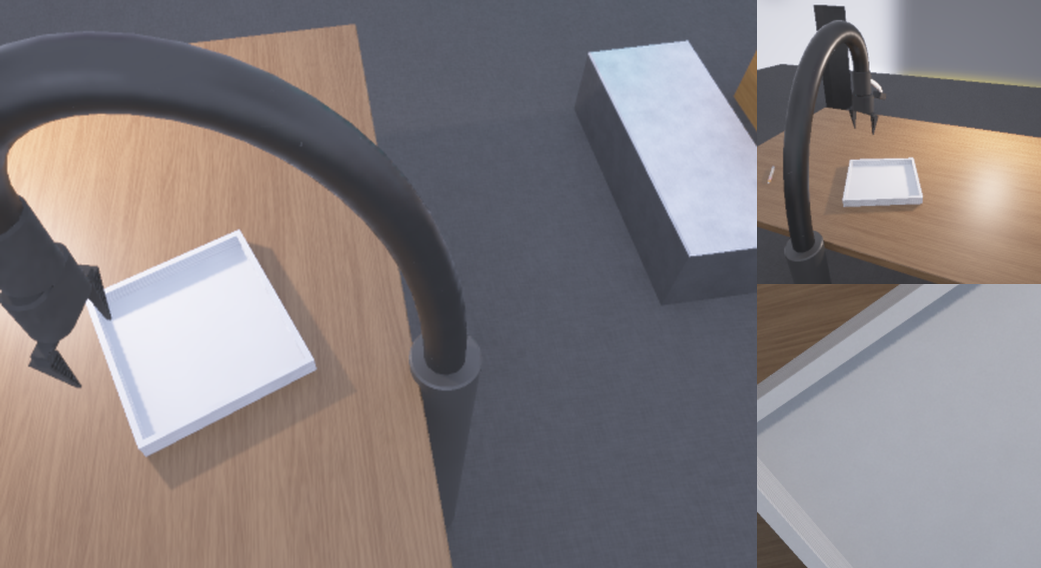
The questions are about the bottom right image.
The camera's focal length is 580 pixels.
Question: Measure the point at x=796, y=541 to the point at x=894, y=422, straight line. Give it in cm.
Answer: 7.1 cm

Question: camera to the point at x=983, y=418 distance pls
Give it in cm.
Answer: 27.1 cm

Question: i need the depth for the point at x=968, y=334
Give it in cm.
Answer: 25.4 cm

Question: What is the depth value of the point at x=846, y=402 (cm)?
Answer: 26.1 cm

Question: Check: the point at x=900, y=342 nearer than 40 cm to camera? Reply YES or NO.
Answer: YES

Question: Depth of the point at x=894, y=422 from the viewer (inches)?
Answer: 10.5 in

